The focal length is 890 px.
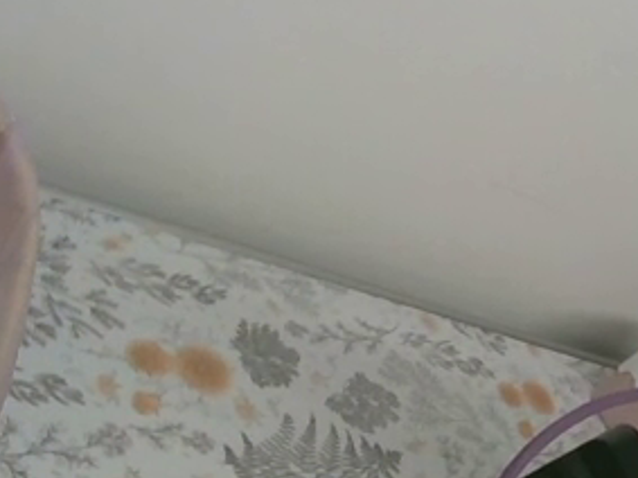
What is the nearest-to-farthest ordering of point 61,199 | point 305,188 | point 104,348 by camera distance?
1. point 104,348
2. point 61,199
3. point 305,188

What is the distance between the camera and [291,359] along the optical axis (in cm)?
69.8

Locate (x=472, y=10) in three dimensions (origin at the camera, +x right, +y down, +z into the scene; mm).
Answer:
(115, -169, 673)

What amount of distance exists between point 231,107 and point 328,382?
0.737 feet

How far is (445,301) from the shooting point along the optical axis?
915 millimetres

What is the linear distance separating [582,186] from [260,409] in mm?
380

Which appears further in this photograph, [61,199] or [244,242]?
[244,242]

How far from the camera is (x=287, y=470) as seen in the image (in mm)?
621

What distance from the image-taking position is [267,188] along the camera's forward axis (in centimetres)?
77.1

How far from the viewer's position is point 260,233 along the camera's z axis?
80.6 cm

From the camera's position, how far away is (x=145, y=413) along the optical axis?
1.948 ft

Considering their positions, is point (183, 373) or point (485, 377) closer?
point (183, 373)

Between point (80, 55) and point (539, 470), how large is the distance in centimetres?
42.9

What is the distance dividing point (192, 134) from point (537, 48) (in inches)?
10.96

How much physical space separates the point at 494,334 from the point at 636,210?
7.38 inches

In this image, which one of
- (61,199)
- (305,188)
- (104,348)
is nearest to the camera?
(104,348)

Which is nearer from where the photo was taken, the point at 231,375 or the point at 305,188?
the point at 231,375

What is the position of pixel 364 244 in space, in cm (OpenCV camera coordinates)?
(4.3, 0.6, 83.5)

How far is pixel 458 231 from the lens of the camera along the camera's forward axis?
0.841m

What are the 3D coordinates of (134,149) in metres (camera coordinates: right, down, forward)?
(-0.141, -0.067, 0.725)

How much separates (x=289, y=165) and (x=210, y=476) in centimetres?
27.9

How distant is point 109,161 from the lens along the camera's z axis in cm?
72.8

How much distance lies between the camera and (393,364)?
0.760m
